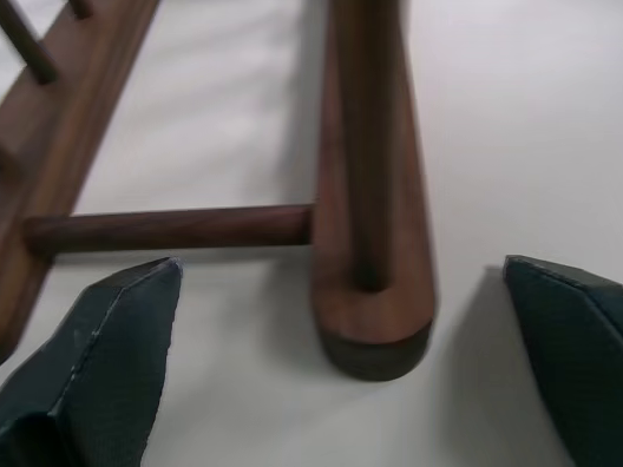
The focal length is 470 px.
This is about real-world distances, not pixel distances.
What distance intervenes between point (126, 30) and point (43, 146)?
0.214ft

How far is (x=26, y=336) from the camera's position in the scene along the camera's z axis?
104 mm

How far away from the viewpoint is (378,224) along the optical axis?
2.85 inches

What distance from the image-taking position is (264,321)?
0.10 metres

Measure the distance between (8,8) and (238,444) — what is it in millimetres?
133

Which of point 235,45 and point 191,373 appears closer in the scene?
point 191,373

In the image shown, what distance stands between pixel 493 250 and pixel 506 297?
0.036 feet

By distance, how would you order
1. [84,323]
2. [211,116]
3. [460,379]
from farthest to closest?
1. [211,116]
2. [460,379]
3. [84,323]

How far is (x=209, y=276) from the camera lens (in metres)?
0.11

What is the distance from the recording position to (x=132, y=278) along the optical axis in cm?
8.3

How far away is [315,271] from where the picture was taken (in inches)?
3.49

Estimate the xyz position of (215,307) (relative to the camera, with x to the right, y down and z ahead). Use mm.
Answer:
(-21, 16, 102)

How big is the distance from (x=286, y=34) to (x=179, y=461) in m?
0.14

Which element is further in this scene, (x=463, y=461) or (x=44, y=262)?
(x=44, y=262)

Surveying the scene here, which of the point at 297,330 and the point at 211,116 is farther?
the point at 211,116

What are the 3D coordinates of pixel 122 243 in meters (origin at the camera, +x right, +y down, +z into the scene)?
(-0.043, 0.002, 0.104)

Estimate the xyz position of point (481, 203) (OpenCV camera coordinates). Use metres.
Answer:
(0.040, -0.007, 0.110)

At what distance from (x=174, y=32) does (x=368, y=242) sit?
14.0 centimetres

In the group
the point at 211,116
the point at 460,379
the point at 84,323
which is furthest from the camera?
the point at 211,116

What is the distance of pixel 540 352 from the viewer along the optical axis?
8.6 centimetres

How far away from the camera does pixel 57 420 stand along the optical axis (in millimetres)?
54

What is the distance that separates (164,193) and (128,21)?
0.270 feet

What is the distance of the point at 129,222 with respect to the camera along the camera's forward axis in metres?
0.10
